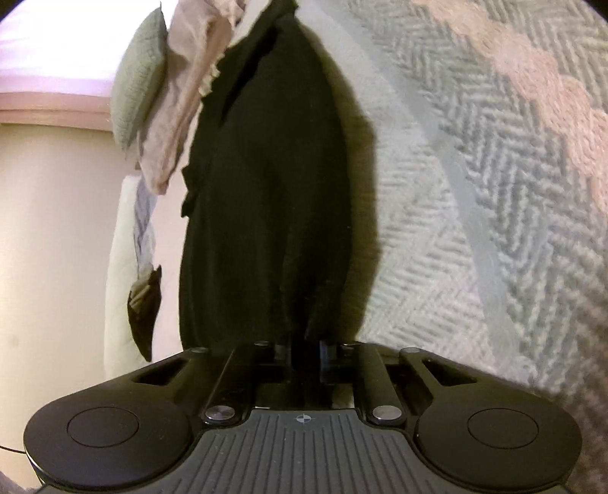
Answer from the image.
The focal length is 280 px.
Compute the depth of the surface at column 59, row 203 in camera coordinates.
131.7 centimeters.
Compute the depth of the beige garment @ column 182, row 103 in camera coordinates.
64.7 centimeters.
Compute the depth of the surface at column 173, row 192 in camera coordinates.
81.1 centimeters.
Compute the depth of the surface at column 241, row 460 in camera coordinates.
4.2 centimeters.
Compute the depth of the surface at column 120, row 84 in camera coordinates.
62.2 centimeters.
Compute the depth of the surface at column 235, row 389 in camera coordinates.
6.6 centimeters.
